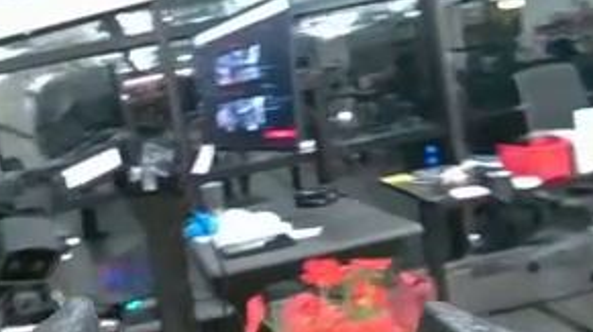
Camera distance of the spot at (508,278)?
That's 3.98 meters.
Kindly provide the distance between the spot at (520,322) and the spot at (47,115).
It's about 2.75 meters.
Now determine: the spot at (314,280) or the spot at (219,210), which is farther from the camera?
The spot at (219,210) lies farther out.
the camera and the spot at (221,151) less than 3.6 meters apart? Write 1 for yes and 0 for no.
1
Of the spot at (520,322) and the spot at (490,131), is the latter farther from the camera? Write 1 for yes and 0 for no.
1
